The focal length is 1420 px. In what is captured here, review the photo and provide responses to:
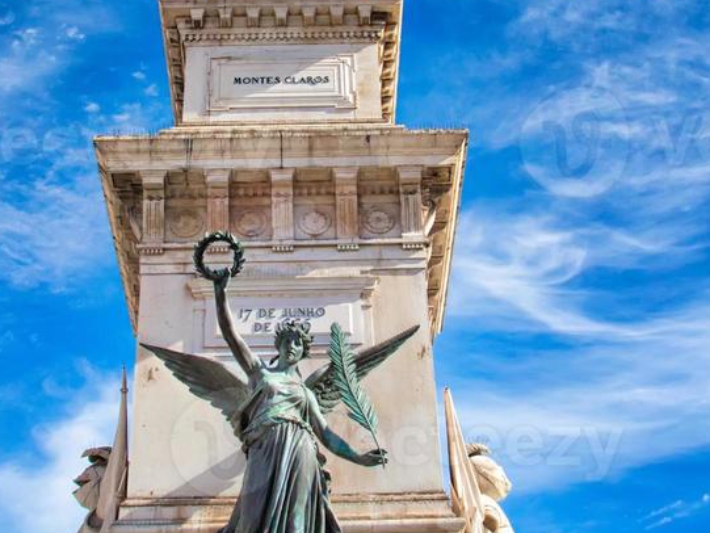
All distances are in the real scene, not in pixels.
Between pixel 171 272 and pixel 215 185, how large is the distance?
153 centimetres

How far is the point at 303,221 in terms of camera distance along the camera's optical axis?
2192 centimetres

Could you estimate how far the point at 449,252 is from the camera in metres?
24.7

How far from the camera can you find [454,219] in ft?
78.6

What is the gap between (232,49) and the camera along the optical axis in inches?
952

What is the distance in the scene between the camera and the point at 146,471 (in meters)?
20.0

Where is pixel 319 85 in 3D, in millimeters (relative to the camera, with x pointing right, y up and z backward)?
(-605, 3054, -23792)

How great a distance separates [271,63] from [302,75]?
618 mm

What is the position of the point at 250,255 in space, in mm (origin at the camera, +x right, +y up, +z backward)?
(-1597, 177, -21444)

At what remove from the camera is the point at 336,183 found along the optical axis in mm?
21993

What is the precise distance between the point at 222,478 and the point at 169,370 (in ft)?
5.58

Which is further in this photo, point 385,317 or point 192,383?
point 385,317

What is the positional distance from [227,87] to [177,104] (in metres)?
3.21

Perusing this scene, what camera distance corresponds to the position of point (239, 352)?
16571 mm

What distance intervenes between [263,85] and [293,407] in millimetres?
8548

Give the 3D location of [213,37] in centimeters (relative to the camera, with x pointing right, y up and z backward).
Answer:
(-245, 396, -2424)

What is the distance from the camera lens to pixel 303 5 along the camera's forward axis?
2420 centimetres

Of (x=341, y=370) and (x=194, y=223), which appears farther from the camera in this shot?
(x=194, y=223)

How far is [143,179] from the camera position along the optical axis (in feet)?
71.1

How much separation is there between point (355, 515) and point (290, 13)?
9129 mm
